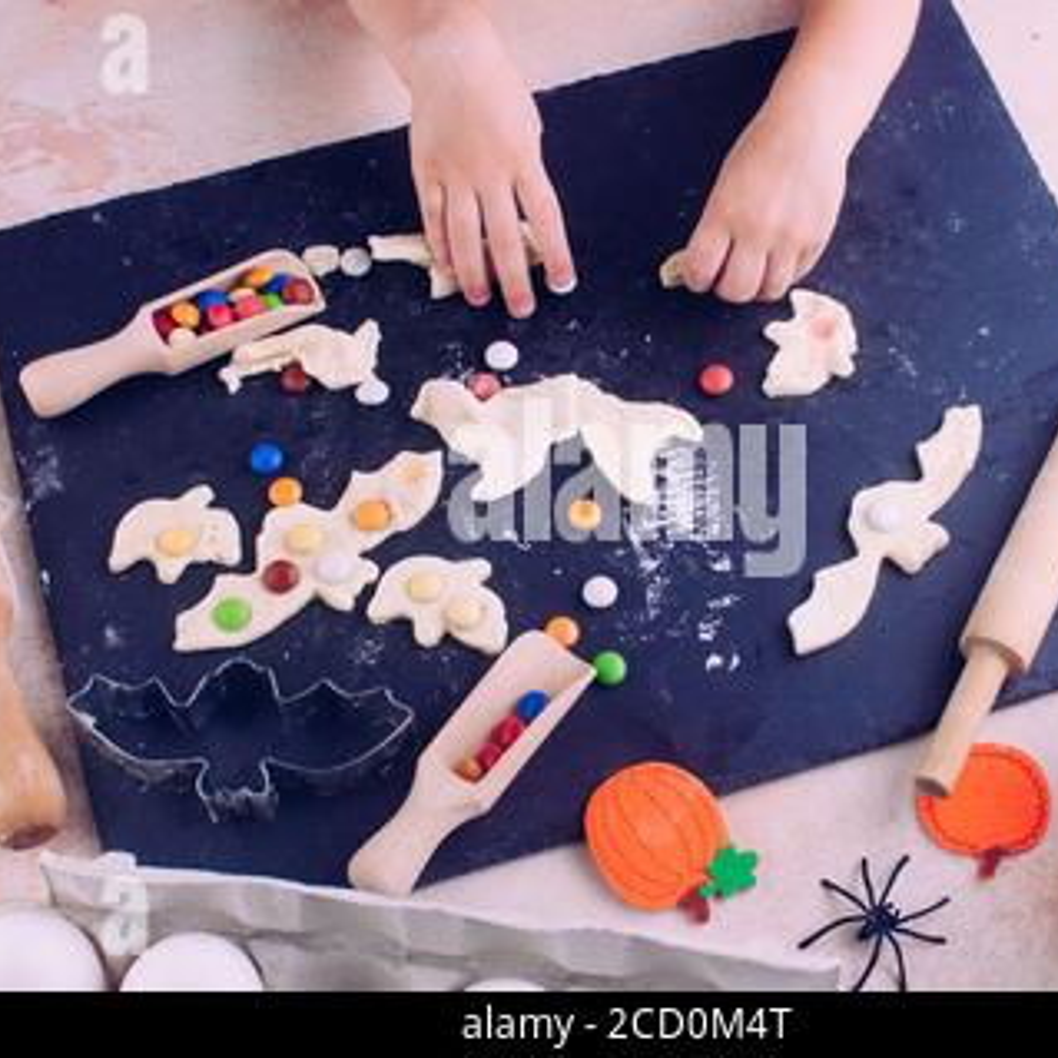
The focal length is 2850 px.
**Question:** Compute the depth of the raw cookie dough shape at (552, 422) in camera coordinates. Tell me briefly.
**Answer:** The camera sees the raw cookie dough shape at (552, 422) at a depth of 1.148 m.

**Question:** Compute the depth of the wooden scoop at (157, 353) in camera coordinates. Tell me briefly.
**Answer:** The camera sees the wooden scoop at (157, 353) at a depth of 1.148 m.

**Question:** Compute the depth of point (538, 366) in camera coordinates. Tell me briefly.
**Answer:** The camera sees point (538, 366) at a depth of 1.165 m.

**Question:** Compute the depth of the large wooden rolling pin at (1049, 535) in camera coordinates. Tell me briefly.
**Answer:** The camera sees the large wooden rolling pin at (1049, 535) at a depth of 1.101 m.

